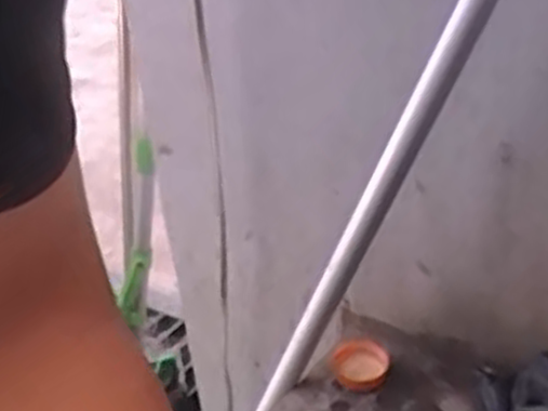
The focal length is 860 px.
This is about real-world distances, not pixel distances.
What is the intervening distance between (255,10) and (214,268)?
0.320 metres

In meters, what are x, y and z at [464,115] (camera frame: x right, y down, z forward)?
(0.159, -0.076, 0.709)

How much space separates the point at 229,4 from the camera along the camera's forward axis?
31.65 inches

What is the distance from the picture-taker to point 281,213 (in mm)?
886

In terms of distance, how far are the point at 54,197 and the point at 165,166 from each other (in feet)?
2.038

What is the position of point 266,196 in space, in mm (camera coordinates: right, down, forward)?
(-8, -9, 888)

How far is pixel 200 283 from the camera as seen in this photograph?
100.9 cm

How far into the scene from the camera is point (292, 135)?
833 mm

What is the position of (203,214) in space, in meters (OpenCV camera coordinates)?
(-0.076, 0.010, 0.941)

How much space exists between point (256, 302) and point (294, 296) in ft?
0.230

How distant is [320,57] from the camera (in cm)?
77.4

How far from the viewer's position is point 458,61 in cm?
64.6

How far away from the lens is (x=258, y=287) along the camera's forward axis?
0.968 meters

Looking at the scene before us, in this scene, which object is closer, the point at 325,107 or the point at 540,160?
the point at 540,160

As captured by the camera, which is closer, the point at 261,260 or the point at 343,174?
the point at 343,174

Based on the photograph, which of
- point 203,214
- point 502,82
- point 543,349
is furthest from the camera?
point 203,214

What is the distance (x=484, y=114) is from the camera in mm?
699

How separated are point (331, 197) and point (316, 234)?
4.6 cm

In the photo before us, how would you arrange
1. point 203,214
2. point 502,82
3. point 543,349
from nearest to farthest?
1. point 502,82
2. point 543,349
3. point 203,214

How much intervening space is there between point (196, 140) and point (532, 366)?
0.393 m

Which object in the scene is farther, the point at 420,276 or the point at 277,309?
the point at 277,309

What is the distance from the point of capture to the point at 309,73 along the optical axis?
789 millimetres

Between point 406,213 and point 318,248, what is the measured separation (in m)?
0.114
